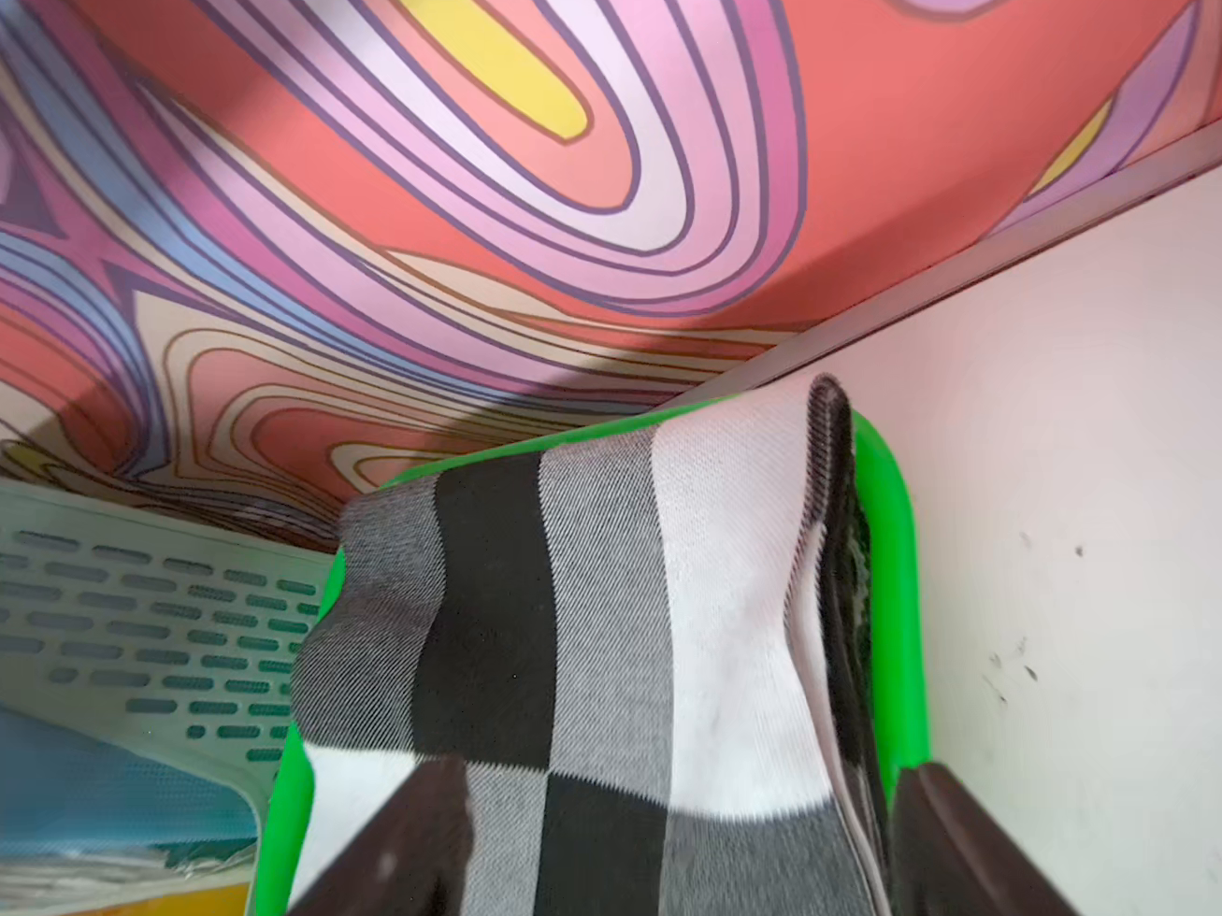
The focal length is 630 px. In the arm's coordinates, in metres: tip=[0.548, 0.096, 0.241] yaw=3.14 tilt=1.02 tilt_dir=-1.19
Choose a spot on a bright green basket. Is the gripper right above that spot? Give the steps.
Bright green basket: at (901, 701)
Spot straight below the gripper: (974, 780)
Gap right in the image ~ -0.002 m
Gap up in the image ~ 0.023 m
Image right, in the arm's axes = (cos(yaw), sin(yaw)) = (cos(3.14), sin(3.14)) = (-1.000, 0.002)
Image up, in the arm's axes = (-sin(yaw), cos(yaw)) = (-0.002, -1.000)
Move = gap right * image right + gap up * image up = -0.002 * (-1.000, 0.002) + 0.023 * (-0.002, -1.000) = (0.002, -0.023) m
Target = tip + move = (0.548, 0.096) + (0.002, -0.023) = (0.550, 0.073) m
Distance to move = sqrt(0.002**2 + (-0.023)**2) = 0.023 m
Lined up (within 0.02 m)? 0.023 >= 0.02, so no
